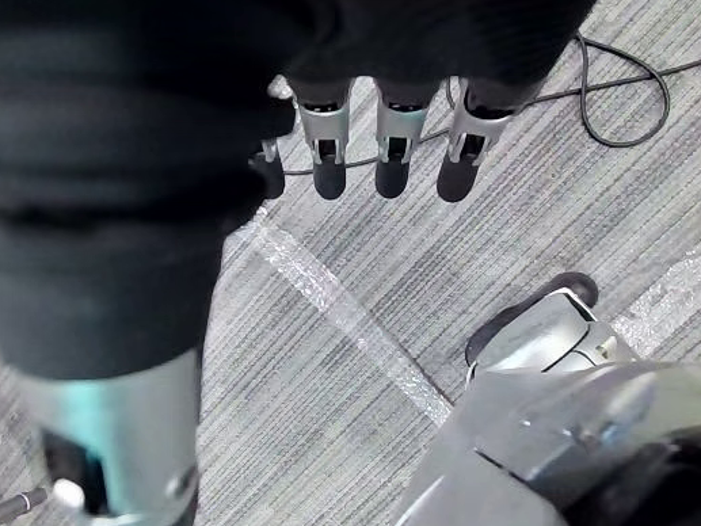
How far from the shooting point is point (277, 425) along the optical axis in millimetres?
620

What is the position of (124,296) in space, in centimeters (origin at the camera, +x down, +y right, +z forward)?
(0.4, -3.0, 5.2)

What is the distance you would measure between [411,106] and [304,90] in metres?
0.041

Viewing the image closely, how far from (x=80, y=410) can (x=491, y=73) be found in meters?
0.095

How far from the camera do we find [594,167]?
0.544 m

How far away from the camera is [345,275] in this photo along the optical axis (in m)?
0.612

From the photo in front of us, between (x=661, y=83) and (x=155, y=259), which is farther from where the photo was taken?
(x=661, y=83)

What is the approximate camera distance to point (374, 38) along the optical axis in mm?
71

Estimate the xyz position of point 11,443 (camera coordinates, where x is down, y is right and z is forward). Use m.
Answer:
(0.349, -0.653, 0.732)

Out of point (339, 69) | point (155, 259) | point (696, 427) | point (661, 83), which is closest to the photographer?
point (155, 259)

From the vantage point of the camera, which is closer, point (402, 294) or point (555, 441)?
point (555, 441)

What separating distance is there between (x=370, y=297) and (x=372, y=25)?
1.782ft

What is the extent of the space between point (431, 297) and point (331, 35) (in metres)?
0.536

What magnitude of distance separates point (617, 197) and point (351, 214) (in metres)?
0.340

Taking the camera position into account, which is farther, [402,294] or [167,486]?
[402,294]

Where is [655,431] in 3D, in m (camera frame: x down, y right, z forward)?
(0.049, 0.088, 0.123)

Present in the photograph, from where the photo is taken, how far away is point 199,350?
0.068 meters

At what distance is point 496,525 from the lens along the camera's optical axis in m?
0.125

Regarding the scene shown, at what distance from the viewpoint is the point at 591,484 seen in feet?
0.394

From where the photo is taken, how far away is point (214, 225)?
56mm

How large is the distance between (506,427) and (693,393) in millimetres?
62

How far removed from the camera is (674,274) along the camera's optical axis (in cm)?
51.9

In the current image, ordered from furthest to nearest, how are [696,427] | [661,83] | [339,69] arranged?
1. [661,83]
2. [696,427]
3. [339,69]
